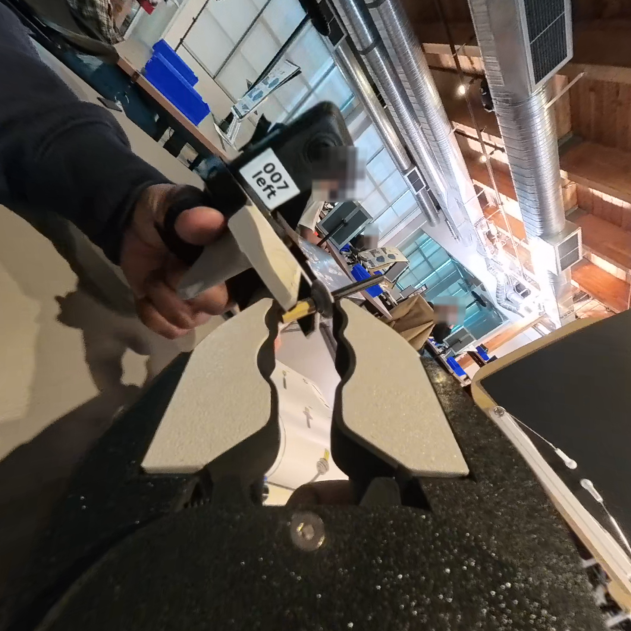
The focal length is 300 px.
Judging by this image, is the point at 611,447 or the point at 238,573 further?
the point at 611,447

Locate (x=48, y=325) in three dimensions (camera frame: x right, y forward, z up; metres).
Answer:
(-0.166, 0.181, -0.006)

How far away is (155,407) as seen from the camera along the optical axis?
7.4 centimetres

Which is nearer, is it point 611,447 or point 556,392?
point 611,447

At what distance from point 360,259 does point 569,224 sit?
2.703 meters

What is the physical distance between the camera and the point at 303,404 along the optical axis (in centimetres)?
30.1

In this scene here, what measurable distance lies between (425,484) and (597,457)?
0.461 meters

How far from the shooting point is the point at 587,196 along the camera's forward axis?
4091mm

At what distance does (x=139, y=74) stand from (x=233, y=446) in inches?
71.06

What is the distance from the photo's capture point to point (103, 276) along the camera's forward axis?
0.244 meters

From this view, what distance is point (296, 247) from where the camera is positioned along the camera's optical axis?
0.221m

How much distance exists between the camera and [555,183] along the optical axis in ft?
10.455

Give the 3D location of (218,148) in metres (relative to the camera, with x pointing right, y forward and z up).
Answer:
(-0.516, 1.585, 0.877)

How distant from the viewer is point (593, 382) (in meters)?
0.418

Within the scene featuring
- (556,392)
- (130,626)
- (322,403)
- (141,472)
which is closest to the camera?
(130,626)

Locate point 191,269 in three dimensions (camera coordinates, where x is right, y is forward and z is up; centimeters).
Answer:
(-6.6, 15.7, 2.4)

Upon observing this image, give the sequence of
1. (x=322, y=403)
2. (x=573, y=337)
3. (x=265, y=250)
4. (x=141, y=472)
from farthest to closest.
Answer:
1. (x=573, y=337)
2. (x=322, y=403)
3. (x=265, y=250)
4. (x=141, y=472)

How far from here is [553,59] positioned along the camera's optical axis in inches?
88.42

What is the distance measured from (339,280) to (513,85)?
2.970 metres

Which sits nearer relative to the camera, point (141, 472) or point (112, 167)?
point (141, 472)

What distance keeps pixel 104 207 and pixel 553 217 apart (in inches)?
176.48

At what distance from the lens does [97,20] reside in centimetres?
116.6

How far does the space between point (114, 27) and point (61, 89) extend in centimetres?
201.6
